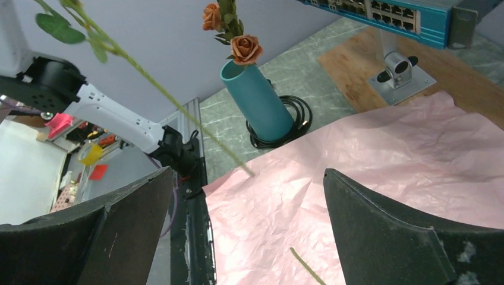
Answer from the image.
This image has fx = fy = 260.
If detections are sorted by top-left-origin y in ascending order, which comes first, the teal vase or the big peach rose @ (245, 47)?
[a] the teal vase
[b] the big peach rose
b
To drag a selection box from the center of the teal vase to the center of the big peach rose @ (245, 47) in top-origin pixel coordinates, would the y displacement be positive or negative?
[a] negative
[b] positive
a
